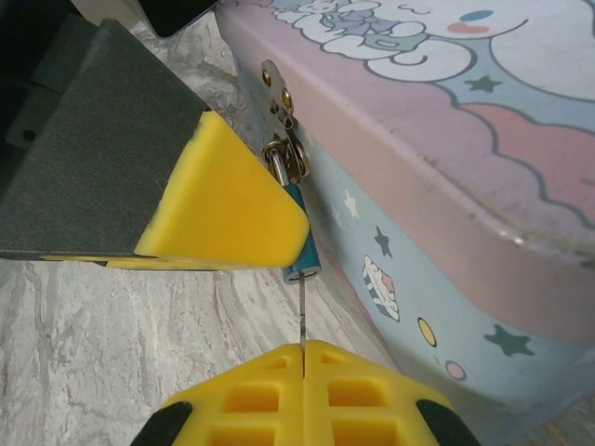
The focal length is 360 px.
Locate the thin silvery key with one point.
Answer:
(302, 311)

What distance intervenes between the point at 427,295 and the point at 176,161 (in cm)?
6.1

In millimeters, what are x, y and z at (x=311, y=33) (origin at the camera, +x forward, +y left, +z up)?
(100, -4, 53)

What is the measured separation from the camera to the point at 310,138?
0.102 meters

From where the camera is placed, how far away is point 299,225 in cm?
9.6

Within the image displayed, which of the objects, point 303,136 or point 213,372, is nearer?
point 303,136

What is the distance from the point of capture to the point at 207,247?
81 millimetres

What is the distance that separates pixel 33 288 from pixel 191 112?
1.020 ft

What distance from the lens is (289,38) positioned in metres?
0.101

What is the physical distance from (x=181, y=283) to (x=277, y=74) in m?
0.169

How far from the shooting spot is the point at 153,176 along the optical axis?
7.7 centimetres

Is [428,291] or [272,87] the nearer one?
[428,291]

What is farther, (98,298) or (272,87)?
(98,298)

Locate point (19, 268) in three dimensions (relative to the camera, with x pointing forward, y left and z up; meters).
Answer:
(0.330, 0.257, -0.041)

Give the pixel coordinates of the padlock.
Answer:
(303, 261)

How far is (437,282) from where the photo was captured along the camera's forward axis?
0.230 ft

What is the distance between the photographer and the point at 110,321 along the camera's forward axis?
0.802 feet

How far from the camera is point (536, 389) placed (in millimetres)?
65

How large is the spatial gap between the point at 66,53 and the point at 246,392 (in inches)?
3.46
